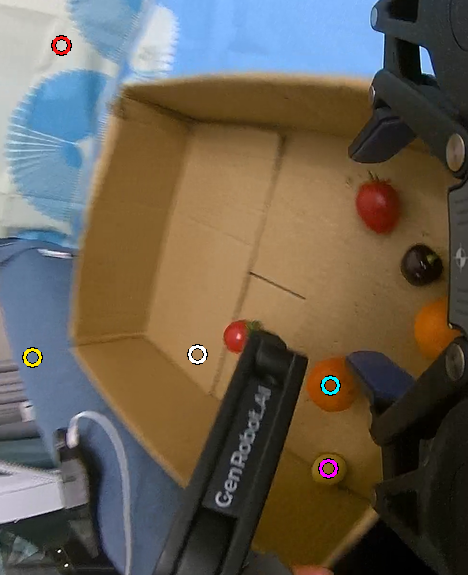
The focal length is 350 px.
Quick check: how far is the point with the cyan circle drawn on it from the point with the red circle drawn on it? Close to 613 mm.
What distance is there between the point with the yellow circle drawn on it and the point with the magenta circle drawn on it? I get 399 mm.
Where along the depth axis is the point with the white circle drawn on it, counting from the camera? Roughly 370 mm.
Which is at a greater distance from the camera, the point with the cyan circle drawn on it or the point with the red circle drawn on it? The point with the red circle drawn on it is deeper.
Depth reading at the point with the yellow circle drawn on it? About 433 mm from the camera.
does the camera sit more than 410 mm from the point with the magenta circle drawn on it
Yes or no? no
